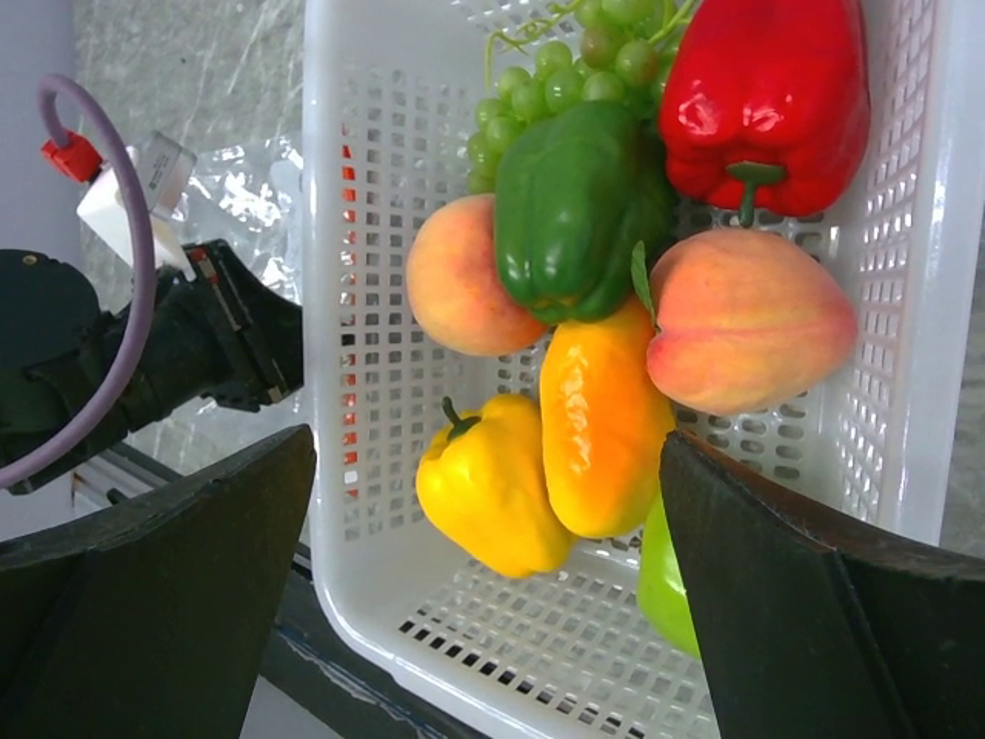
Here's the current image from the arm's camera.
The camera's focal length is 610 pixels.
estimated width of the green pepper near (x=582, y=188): 7.6 cm.
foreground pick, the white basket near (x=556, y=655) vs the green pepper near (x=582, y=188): The green pepper.
